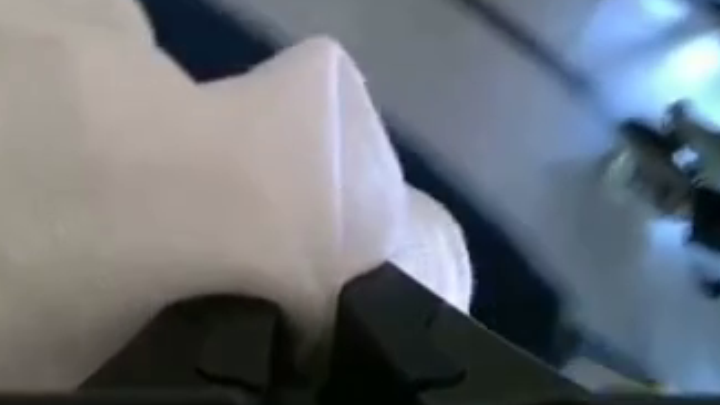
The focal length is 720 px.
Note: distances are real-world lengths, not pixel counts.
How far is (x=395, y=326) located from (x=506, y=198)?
1858 mm

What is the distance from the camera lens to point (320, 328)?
0.085 meters

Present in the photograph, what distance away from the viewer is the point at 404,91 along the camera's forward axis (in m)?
1.743

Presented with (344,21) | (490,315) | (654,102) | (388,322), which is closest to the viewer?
(388,322)

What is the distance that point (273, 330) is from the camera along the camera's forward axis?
71 millimetres

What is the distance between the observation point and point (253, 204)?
8.6 cm

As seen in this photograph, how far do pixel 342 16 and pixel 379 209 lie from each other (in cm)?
163.4

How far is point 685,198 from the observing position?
221.4cm

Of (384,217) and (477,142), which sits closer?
(384,217)

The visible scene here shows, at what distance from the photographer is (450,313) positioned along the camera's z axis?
0.076 meters

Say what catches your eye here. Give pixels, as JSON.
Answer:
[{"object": "white cloth", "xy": [67, 171]}]

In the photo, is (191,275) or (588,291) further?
(588,291)

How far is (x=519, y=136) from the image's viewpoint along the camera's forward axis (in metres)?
1.959

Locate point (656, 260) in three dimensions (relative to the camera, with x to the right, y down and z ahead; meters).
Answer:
(0.790, 0.148, 2.179)

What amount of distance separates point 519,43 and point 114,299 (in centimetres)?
203.1

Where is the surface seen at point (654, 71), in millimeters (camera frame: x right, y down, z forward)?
(869, -401, 2339)

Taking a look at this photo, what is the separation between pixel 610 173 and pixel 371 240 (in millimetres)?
2163

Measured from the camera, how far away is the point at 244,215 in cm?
8.5
